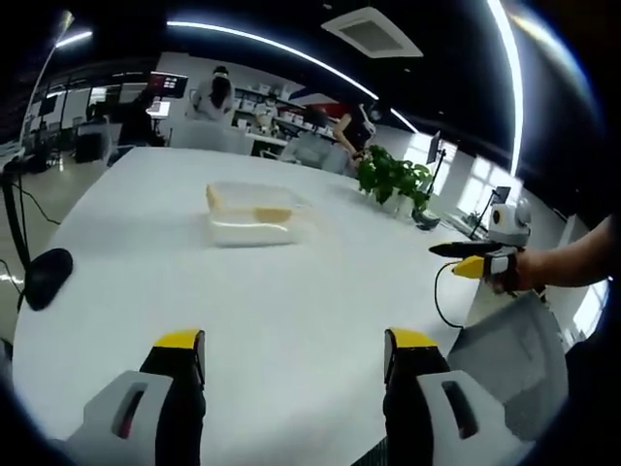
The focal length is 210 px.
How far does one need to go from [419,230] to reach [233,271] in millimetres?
788

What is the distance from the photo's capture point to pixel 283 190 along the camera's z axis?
393mm

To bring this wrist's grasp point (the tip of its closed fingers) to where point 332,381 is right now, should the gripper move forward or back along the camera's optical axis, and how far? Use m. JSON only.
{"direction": "forward", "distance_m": 0.038}

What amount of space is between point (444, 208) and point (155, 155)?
213.45 inches

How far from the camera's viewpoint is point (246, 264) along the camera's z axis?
10.98 inches

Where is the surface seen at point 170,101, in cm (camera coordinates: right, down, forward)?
(-200.0, -199.2, 207.2)

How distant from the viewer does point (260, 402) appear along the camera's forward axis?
127 mm

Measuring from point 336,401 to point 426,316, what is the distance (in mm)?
229

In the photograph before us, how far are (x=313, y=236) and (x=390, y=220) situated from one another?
0.436 meters

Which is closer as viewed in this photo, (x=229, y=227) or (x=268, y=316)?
(x=268, y=316)

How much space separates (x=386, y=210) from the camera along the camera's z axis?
0.853 m

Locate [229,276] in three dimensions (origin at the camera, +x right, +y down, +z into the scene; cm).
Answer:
(-9.7, 5.2, 24.8)

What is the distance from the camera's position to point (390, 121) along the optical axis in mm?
4899

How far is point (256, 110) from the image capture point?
156.08 inches

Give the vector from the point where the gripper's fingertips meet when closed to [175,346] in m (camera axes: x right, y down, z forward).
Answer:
(-0.062, 0.005, -0.048)

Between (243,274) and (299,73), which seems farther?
(299,73)

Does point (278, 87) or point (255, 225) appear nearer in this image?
point (255, 225)

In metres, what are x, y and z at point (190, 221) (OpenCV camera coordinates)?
(-0.202, -0.024, 0.324)

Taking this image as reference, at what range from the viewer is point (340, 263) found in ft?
1.162

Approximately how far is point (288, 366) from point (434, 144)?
2.358 meters

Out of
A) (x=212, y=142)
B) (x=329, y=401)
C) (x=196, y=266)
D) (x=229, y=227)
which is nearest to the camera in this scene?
(x=329, y=401)

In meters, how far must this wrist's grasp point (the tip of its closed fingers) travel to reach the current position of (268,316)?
0.104

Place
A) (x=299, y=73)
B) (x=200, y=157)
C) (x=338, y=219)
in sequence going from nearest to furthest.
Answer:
(x=338, y=219) → (x=200, y=157) → (x=299, y=73)

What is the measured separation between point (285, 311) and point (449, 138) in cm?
576.0

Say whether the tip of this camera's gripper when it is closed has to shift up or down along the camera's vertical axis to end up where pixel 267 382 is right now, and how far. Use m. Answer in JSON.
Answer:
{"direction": "down", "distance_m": 0.080}

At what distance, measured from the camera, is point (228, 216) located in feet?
0.930

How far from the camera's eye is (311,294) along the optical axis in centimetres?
26.6
